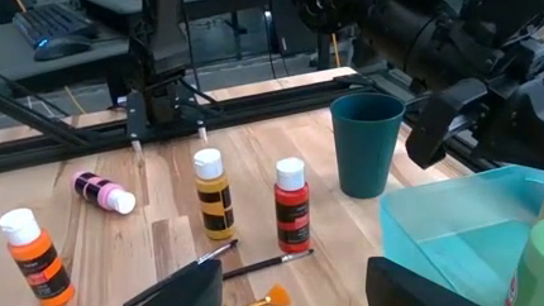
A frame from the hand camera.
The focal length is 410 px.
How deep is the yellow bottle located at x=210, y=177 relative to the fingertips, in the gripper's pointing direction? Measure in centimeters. about 30 centimeters
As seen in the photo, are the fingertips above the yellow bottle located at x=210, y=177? no
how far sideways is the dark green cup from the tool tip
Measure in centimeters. right: 11 centimeters
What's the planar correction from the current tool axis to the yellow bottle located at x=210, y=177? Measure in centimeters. left: 6 centimeters and down: 7 centimeters
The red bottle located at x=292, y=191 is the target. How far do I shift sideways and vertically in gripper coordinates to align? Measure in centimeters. right: 2 centimeters and down: 7 centimeters
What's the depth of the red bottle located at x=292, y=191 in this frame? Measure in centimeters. about 39 centimeters
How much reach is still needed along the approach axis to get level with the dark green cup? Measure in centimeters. about 34 centimeters
